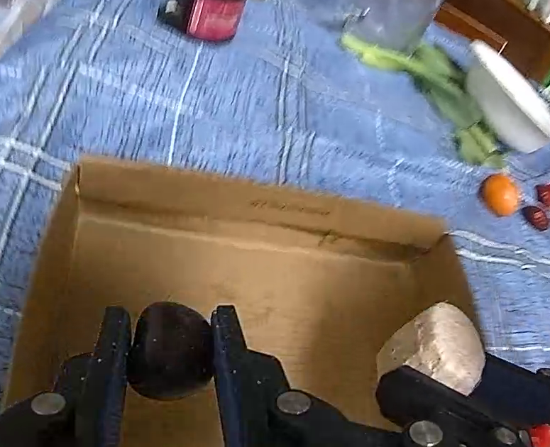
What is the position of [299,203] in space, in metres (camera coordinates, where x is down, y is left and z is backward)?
(-0.010, -0.012, -0.209)

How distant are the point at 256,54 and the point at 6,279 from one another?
0.812ft

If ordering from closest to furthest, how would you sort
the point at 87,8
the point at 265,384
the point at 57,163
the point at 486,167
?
the point at 265,384 < the point at 57,163 < the point at 87,8 < the point at 486,167

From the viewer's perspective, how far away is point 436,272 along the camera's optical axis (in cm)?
24.2

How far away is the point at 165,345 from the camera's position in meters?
0.11

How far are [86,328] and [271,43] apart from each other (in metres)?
0.28

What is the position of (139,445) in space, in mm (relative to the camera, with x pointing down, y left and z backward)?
(85, 47, -144)

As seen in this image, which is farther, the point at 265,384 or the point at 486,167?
the point at 486,167

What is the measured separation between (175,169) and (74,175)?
44 mm

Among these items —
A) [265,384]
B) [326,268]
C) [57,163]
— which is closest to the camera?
[265,384]

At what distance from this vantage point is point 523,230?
13.76 inches

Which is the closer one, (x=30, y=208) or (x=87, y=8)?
(x=30, y=208)

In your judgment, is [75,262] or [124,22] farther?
[124,22]

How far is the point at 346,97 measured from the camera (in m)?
0.34

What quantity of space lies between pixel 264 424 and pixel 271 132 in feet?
0.71

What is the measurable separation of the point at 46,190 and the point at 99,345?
0.12m

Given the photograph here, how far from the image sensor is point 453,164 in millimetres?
355

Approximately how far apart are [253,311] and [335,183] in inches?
4.35

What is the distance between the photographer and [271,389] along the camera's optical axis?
0.09 meters

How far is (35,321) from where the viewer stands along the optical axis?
132mm

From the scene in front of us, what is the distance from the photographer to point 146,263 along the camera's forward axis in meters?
0.19

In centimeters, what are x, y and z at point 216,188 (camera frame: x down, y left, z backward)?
(-1.6, 2.6, -19.3)

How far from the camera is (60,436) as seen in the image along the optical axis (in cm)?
6.8
